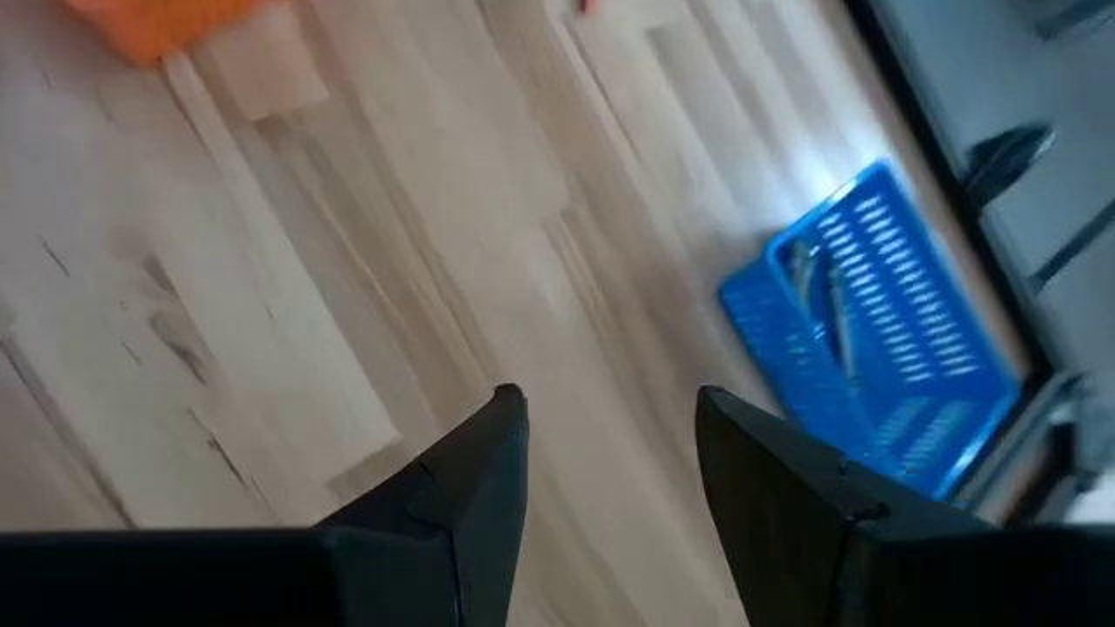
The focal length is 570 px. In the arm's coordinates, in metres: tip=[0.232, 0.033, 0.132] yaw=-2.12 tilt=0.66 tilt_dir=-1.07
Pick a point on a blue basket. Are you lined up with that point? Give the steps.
Blue basket: pixel (908, 410)
Going straight down, the gripper lands at: (469, 420)
Error right in the image ≈ 0.265 m
Error up in the image ≈ 0.008 m
Image right, in the arm's axes = (cos(yaw), sin(yaw)) = (cos(-2.12), sin(-2.12)) = (-0.522, -0.853)
Image up, in the arm's axes = (-sin(yaw), cos(yaw)) = (0.853, -0.522)
Move = error right * image right + error up * image up = 0.265 * (-0.522, -0.853) + 0.008 * (0.853, -0.522) = (-0.132, -0.230) m
Goal = tip + move = (0.232, 0.033) + (-0.132, -0.230) = (0.100, -0.197) m
Length of the move = sqrt((-0.132)^2 + (-0.230)^2) = 0.265 m
Lined up (within 0.02 m)? 0.265 >= 0.02, so no
